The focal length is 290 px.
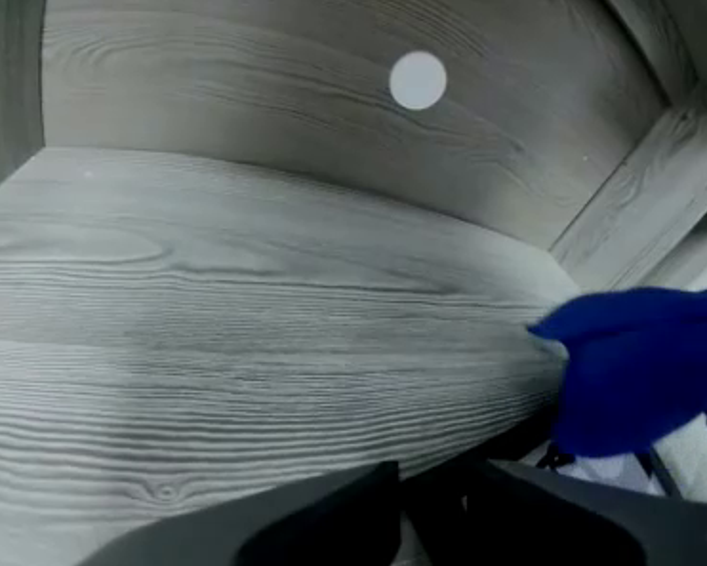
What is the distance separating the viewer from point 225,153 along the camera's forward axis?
244mm

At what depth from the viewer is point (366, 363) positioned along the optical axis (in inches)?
5.24

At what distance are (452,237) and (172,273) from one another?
0.234m

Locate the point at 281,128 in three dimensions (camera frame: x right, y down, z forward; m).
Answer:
(-0.064, -0.129, 0.240)

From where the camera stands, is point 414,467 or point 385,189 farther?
point 385,189

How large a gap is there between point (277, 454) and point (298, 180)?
225mm

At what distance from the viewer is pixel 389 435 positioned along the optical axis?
10.7 cm

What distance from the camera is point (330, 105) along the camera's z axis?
232 mm

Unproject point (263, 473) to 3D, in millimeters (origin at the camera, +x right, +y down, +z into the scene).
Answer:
(-34, 62, 86)

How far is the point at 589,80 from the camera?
0.689 ft

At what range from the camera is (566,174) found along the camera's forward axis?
0.291m

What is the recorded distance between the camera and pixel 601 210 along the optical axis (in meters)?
0.302

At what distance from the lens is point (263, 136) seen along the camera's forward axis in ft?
0.792

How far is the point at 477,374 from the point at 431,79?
243mm

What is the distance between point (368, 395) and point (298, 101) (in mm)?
230

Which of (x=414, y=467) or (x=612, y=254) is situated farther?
(x=612, y=254)

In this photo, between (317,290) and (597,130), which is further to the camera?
(597,130)

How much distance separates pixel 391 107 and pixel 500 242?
197mm

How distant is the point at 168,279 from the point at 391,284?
12.4 centimetres

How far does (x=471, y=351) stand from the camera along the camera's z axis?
159 mm

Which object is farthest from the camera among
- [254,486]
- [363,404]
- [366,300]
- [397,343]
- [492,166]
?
[492,166]

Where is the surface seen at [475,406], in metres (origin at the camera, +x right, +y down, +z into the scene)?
(0.060, 0.063, 0.127)

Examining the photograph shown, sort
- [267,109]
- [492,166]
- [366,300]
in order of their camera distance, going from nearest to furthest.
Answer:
[366,300] < [267,109] < [492,166]
